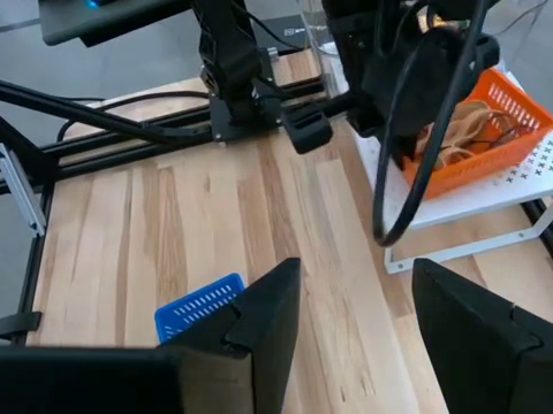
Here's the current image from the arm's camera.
(1) Gripper needs to face the blue basket located at (x=197, y=305). What's the shift across and up/down? (Unit: centimetres) Just the number. Use signs: + is right and down.
Solution: -17.0, +22.4
(2) how far till the fingertips are even with the blue basket located at (x=197, y=305)
(Unit: centimetres) Just the number.
Solution: 30.5
(3) find the forward offset of the orange basket located at (x=494, y=91) from the fingertips along the gripper's axis
(Unit: centimetres) Just the number.
Solution: 35.5
